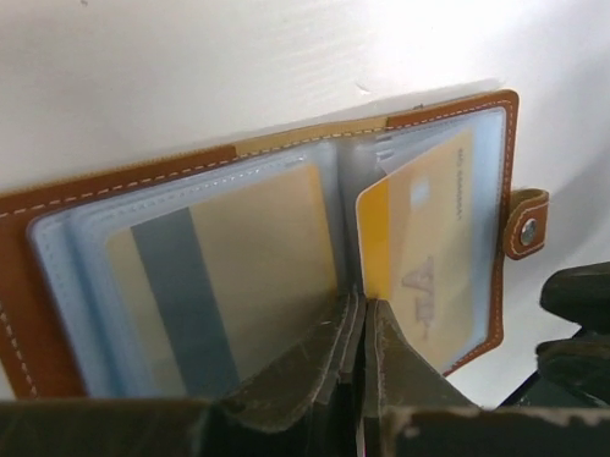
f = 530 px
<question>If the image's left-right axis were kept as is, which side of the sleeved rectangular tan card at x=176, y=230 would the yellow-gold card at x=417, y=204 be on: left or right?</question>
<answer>right</answer>
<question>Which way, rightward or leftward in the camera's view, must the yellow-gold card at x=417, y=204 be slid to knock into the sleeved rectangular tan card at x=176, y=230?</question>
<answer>leftward</answer>
